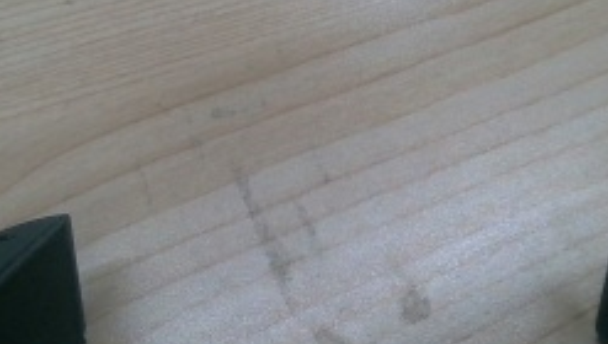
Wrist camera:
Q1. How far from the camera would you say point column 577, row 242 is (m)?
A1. Point column 577, row 242 sits 0.116 m from the camera.

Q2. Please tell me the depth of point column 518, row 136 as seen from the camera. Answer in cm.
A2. Relative to the camera, point column 518, row 136 sits at a depth of 12.8 cm.

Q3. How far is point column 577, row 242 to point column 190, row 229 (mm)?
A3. Measured point to point, point column 577, row 242 and point column 190, row 229 are 83 mm apart.

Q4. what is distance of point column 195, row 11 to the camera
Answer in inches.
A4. The z-distance from the camera to point column 195, row 11 is 5.6 in.

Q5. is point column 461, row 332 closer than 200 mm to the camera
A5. yep

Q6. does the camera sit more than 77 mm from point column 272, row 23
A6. yep

